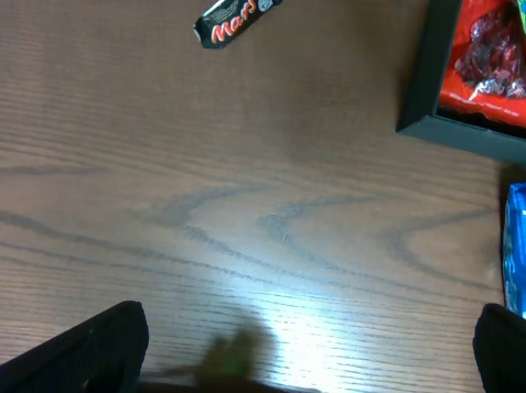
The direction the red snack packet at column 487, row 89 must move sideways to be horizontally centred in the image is left.
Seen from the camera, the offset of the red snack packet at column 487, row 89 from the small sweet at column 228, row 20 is 8.4 inches to the right, 2.4 inches down and 0.4 inches back.
